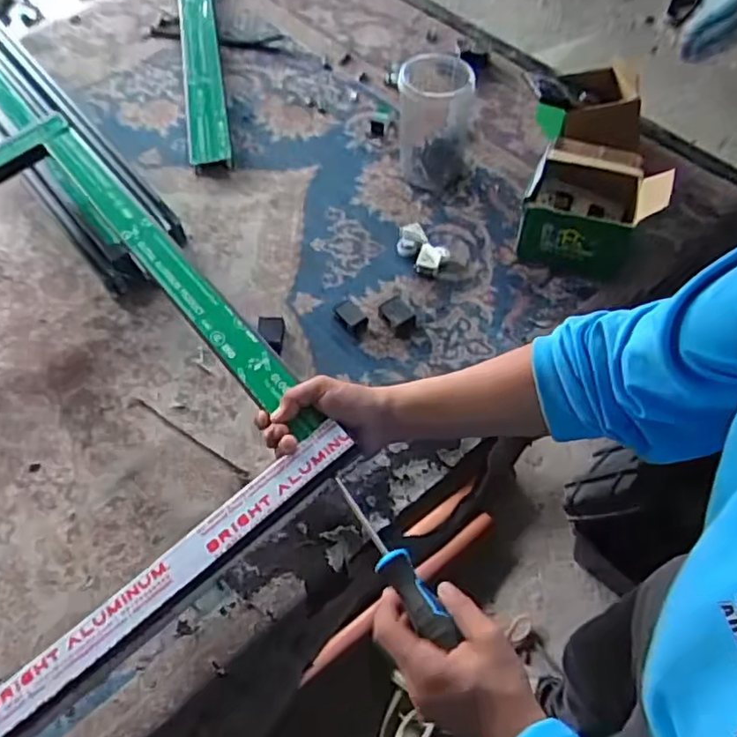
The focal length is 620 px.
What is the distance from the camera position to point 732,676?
12.57 inches

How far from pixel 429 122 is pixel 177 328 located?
570 millimetres

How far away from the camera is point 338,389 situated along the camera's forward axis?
1.907ft

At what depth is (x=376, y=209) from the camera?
0.969 meters

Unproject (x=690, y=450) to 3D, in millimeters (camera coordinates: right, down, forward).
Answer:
(252, 64, 488)

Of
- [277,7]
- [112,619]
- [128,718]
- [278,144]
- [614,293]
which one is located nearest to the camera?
[112,619]

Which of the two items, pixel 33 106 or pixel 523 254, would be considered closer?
pixel 523 254

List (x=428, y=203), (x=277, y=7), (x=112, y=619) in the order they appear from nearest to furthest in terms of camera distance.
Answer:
(x=112, y=619), (x=428, y=203), (x=277, y=7)

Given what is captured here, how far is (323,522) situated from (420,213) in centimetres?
51.2

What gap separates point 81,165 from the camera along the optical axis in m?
0.843

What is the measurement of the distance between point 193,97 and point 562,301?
710 millimetres

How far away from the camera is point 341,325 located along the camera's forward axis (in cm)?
85.1

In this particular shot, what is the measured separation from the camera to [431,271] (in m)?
0.895

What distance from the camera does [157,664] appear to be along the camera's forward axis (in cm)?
62.2

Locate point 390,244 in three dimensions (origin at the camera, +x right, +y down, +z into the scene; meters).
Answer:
(0.032, -0.184, 0.926)

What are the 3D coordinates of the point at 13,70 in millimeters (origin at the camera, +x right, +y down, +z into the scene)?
(-597, -501, 1050)

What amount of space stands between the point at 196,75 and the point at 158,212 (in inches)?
13.82

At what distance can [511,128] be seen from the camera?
1.069 metres

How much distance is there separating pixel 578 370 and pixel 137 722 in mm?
522

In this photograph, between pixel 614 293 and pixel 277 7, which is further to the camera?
pixel 277 7

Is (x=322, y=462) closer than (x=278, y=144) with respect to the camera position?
Yes

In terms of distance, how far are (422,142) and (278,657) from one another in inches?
31.33

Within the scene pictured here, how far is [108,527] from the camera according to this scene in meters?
0.706
